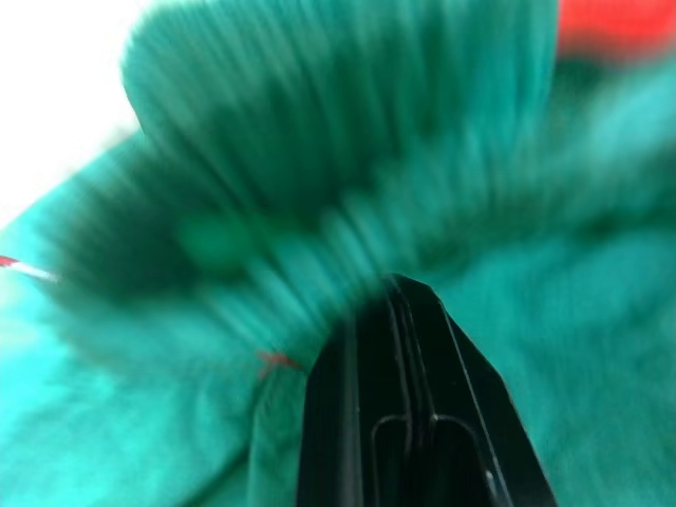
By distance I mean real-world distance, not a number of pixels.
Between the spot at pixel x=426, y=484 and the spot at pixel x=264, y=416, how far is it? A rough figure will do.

4 centimeters

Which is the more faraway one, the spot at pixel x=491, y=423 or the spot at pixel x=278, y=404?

the spot at pixel x=278, y=404

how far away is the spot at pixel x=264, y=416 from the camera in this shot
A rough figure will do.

8 centimeters

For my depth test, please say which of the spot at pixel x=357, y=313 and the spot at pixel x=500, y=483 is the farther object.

the spot at pixel x=357, y=313

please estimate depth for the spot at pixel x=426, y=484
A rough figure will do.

6 centimeters

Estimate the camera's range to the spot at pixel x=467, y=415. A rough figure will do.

6 centimeters

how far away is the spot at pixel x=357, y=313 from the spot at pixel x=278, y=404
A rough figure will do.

3 centimeters

